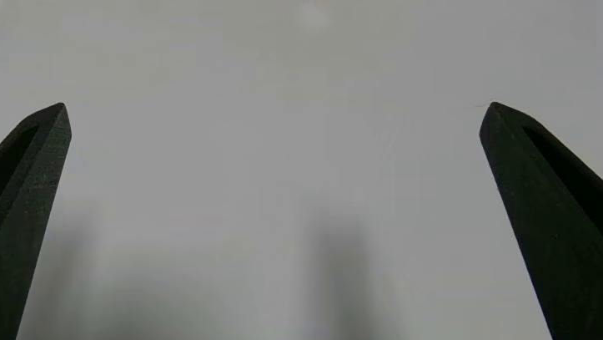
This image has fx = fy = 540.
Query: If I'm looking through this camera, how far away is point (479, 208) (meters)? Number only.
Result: 0.227
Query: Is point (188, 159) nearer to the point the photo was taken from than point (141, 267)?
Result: No.
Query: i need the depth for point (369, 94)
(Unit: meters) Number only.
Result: 0.261
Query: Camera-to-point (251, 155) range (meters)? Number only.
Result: 0.231
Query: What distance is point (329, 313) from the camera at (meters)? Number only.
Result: 0.193
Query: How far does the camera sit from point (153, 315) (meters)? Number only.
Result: 0.185
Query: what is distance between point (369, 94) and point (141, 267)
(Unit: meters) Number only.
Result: 0.133
